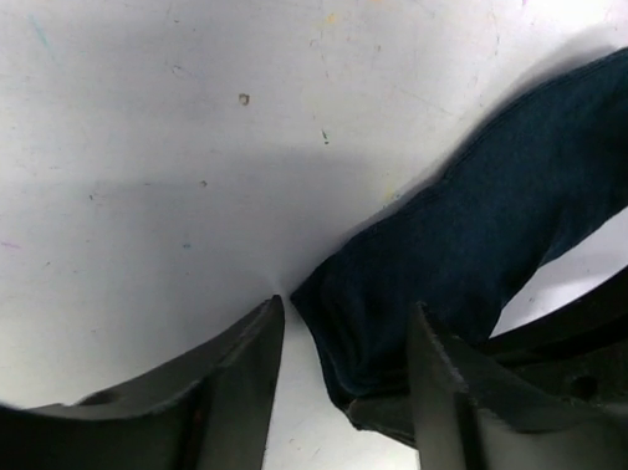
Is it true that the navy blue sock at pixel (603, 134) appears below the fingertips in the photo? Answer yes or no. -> no
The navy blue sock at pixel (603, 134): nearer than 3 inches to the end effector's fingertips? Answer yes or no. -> no
